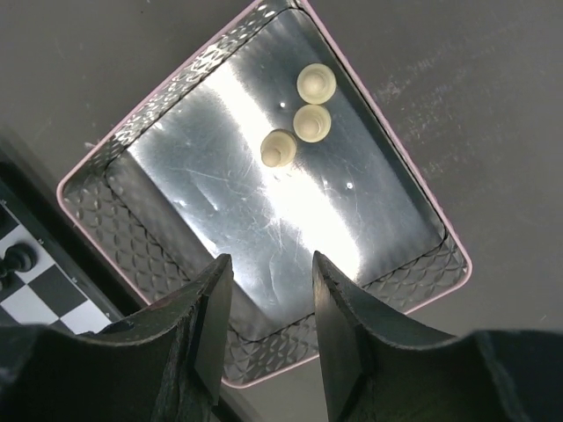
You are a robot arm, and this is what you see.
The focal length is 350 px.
In this image, the depth of the point at 169,205 is roughly 24 centimeters.
A straight line from the point at 347,267 to the point at 234,290 would be 8 centimeters long.
In this image, the depth of the point at 209,224 is roughly 24 centimeters.
In this photo, of the point at 191,113 and the point at 234,290, the one closer to the camera is the point at 191,113.
The point at 209,224 lies at a distance from the point at 169,205 of about 3 centimeters.
The distance of the point at 443,106 from the point at 191,113 is about 15 centimeters.
The estimated depth of the point at 341,367 from the camera is 8 centimeters.
The point at 347,267 is at a depth of 24 centimeters.
